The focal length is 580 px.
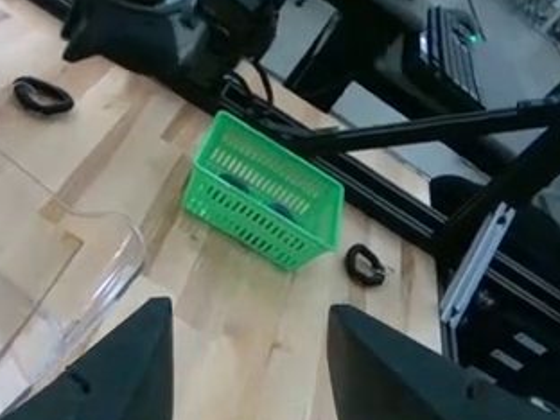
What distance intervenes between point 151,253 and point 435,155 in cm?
56.1

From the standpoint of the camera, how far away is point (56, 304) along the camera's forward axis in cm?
39.4

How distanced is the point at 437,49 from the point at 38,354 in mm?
862

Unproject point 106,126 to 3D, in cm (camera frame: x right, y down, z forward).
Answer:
(-17.2, -8.3, 56.1)

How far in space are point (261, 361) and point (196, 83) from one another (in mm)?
333

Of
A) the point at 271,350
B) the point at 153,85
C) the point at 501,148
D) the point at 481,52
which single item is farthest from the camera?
the point at 481,52

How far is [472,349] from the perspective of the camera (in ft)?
2.65

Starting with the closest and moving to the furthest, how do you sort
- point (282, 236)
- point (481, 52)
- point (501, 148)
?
point (282, 236) < point (501, 148) < point (481, 52)

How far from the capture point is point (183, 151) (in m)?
0.60

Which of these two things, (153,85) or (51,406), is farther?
(153,85)

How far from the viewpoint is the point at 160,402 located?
0.09 meters

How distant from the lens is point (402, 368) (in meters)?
0.08

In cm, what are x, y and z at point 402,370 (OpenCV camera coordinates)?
(1.6, 2.2, 8.0)

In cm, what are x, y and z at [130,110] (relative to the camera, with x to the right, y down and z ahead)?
(-15.9, -10.5, 60.1)

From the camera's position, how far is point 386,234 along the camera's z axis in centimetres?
72.3

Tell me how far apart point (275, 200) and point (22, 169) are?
0.875 ft

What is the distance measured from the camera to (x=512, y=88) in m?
1.13

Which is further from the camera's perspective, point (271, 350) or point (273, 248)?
point (273, 248)

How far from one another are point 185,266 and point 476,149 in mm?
581

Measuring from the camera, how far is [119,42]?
39.4cm

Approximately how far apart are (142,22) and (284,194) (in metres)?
0.27

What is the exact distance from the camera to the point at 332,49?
97.8 cm

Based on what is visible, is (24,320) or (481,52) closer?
(24,320)
